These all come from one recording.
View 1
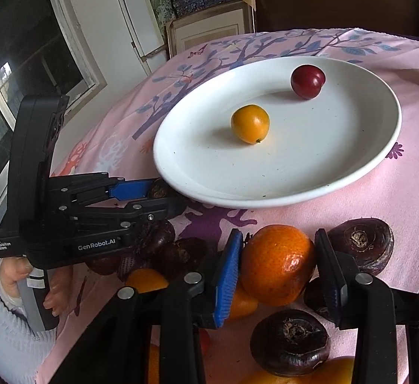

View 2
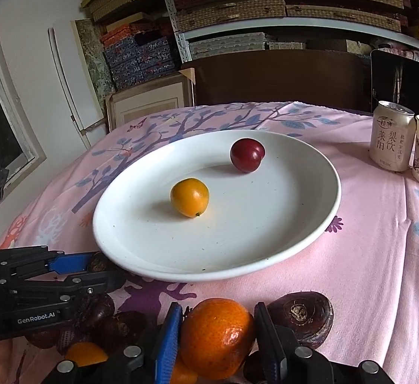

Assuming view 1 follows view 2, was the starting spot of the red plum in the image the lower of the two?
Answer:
yes
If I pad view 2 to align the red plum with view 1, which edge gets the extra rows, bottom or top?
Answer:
bottom
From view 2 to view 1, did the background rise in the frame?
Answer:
yes
